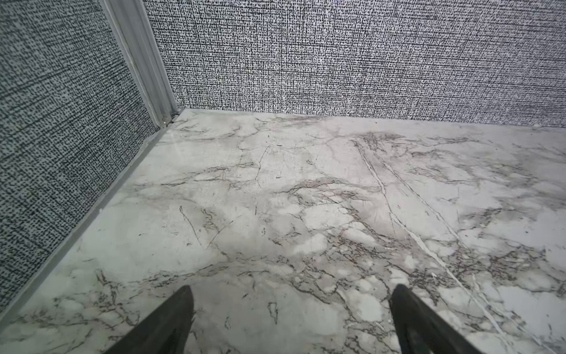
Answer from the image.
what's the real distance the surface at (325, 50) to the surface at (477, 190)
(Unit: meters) Approximately 0.334 meters.
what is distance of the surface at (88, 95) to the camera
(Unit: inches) Approximately 12.1 inches.
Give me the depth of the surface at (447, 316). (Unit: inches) Approximately 6.6 inches.
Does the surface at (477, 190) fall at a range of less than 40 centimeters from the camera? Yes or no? Yes.
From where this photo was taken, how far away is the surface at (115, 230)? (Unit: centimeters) Approximately 22.4 centimeters.
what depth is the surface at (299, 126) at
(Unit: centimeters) Approximately 38.7 centimeters.
